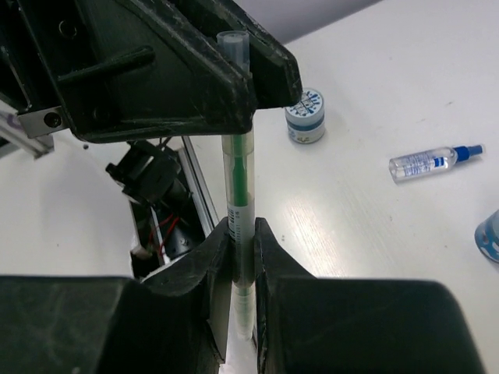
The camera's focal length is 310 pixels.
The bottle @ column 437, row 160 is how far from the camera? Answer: It's 43.8 centimeters away.
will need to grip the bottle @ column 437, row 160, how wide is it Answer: 3.6 centimeters, roughly.
